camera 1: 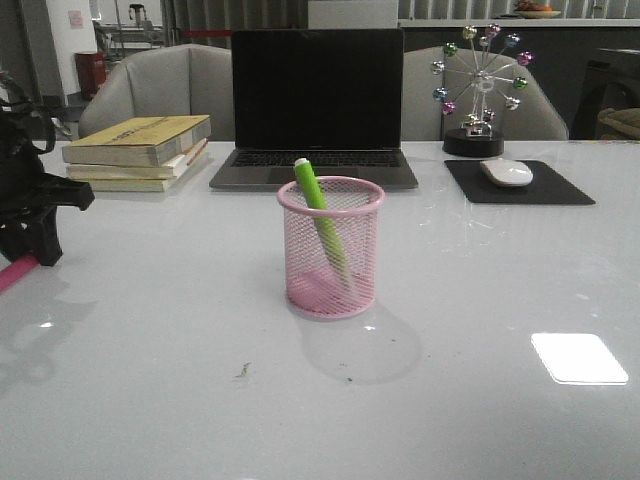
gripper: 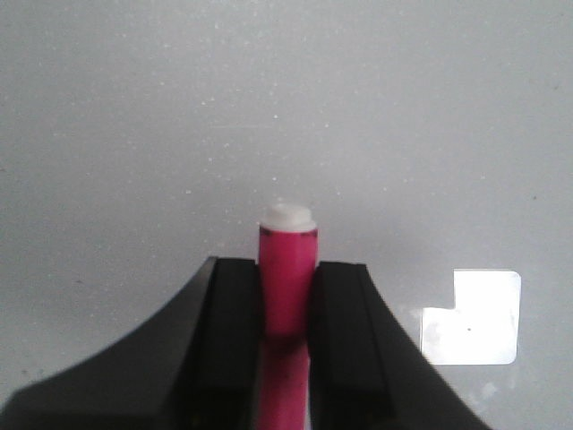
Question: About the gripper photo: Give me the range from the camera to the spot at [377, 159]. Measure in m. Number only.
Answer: 0.126

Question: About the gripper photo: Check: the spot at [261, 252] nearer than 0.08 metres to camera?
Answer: no

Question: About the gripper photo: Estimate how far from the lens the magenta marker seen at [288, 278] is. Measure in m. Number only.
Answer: 0.108

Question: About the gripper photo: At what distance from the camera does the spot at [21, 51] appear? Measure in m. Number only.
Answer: 0.121

